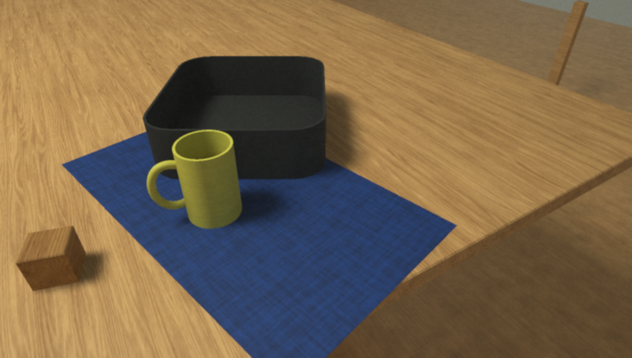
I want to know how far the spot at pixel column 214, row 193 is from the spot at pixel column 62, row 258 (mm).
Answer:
163
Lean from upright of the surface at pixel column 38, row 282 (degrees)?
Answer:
0
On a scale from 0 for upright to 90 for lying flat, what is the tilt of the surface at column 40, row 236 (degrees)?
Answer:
90
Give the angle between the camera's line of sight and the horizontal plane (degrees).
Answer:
36
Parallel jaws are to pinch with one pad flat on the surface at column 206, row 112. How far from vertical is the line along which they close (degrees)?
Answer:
0
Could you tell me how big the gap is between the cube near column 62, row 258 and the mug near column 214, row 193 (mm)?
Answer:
84
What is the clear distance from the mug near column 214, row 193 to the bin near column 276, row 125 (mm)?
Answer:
34
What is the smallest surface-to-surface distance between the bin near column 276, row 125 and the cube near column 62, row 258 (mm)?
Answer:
155
